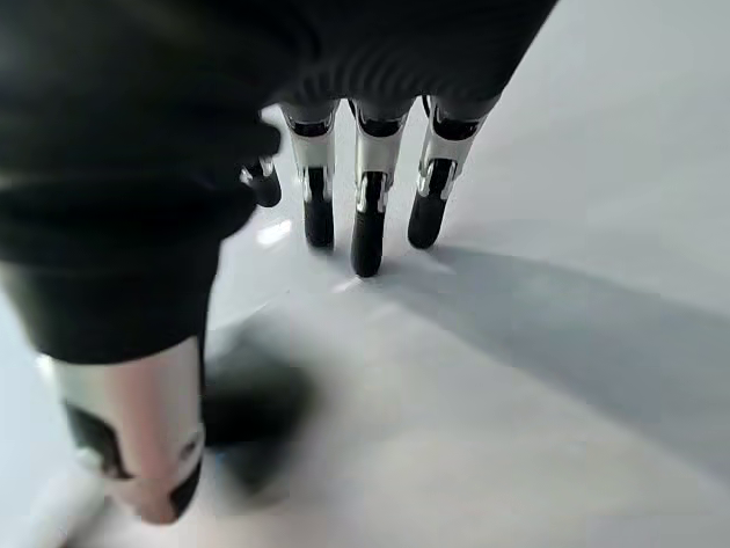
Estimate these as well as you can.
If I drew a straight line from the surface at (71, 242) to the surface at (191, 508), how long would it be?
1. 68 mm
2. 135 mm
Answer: 2
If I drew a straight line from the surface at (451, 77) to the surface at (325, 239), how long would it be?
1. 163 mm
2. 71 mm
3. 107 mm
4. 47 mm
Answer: 3
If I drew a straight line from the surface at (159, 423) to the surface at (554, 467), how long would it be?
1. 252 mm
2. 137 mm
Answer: 2
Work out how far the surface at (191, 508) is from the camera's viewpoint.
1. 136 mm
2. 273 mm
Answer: 1
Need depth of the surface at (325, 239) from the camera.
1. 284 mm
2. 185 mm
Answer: 2
